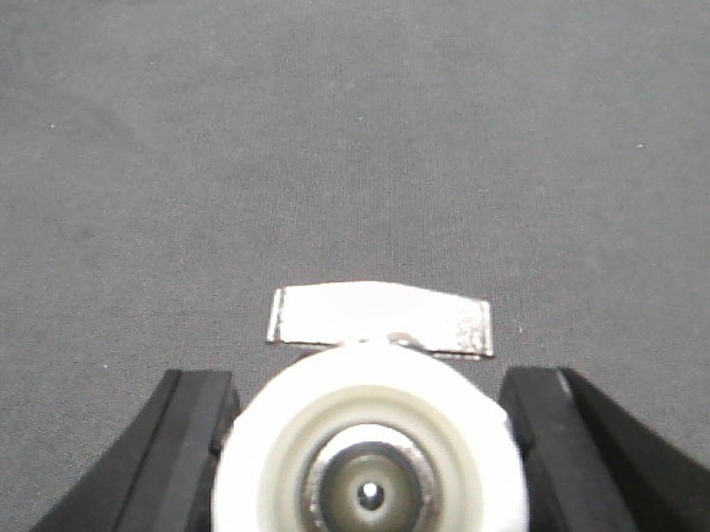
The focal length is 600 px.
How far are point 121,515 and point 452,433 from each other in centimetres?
4.7

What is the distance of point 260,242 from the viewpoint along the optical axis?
41.9cm

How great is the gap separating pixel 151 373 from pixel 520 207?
0.272m

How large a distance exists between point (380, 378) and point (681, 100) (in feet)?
1.656

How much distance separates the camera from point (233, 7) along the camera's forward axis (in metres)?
0.585

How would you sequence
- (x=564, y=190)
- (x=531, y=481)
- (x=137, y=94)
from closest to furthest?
(x=531, y=481), (x=564, y=190), (x=137, y=94)

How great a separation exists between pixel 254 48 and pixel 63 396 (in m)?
0.341

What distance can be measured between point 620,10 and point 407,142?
0.277 meters

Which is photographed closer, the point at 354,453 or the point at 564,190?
the point at 354,453

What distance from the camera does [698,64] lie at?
52.5 cm

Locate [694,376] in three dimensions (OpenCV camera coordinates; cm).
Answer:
(19.9, 6.5, 35.7)

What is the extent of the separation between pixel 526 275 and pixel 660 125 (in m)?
0.194

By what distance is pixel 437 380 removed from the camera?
97 mm

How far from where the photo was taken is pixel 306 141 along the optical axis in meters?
0.477

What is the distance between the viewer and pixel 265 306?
15.36 inches

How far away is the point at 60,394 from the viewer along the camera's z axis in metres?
0.360

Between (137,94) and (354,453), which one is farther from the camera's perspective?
(137,94)

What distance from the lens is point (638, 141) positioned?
469 millimetres

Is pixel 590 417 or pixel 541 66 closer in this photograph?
pixel 590 417

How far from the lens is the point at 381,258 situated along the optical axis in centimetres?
41.2

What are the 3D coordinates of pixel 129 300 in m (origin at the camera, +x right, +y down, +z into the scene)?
(-0.145, 0.022, 0.395)

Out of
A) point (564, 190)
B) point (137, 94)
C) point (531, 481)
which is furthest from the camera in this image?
point (137, 94)

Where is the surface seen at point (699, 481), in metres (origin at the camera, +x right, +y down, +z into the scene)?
(0.043, 0.027, 0.076)
